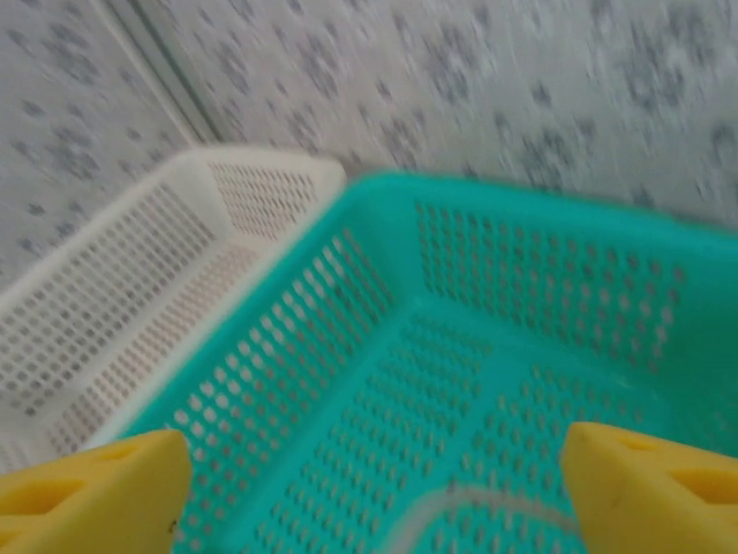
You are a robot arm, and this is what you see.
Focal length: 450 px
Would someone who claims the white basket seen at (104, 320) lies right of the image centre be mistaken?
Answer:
Yes
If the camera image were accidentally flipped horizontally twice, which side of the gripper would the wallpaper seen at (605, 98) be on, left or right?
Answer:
Right
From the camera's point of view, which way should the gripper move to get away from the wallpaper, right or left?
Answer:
Left
